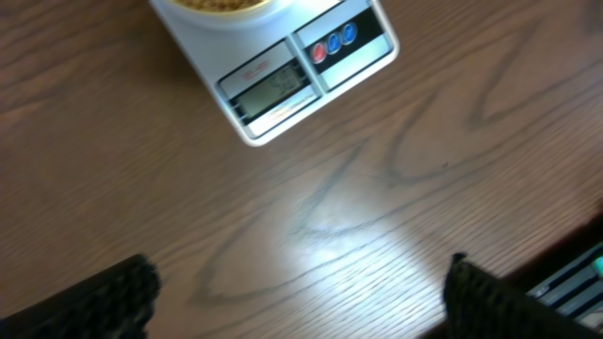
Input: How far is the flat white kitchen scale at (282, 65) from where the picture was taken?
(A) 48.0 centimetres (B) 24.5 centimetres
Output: B
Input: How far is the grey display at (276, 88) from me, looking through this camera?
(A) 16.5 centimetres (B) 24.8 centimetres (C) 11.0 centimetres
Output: B
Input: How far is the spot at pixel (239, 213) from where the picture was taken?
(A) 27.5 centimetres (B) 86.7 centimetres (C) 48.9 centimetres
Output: A
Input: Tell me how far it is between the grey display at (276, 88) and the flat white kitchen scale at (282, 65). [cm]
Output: 1.9 centimetres.
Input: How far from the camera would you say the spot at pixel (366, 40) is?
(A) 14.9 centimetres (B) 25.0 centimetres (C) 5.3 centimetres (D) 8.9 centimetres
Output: B
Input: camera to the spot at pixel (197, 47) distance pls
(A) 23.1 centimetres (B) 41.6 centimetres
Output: A
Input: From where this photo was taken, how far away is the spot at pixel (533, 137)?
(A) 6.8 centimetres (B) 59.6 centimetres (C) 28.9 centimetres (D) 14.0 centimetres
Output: C
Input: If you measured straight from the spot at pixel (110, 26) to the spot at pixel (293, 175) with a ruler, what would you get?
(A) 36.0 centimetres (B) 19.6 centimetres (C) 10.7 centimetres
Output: B
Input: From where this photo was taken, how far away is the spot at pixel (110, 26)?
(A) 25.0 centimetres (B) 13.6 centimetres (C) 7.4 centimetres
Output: A
